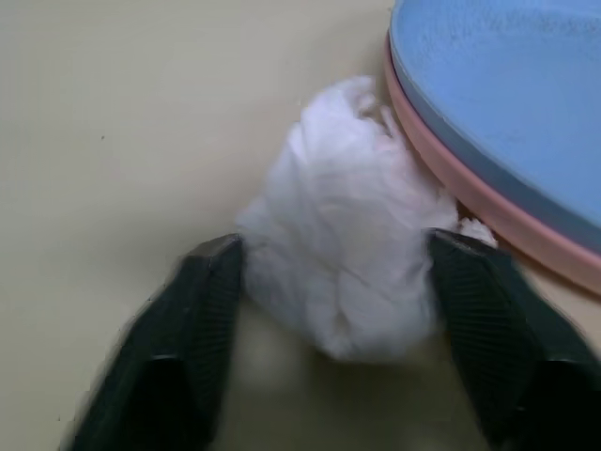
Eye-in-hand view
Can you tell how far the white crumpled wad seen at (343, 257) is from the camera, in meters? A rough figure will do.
0.09 m
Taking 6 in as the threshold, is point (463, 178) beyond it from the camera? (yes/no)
no
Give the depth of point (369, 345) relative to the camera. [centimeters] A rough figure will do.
8 cm
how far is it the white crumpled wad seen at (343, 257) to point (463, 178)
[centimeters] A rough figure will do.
4 cm
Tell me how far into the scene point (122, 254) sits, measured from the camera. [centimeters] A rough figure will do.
11 cm
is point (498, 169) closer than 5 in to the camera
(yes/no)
yes
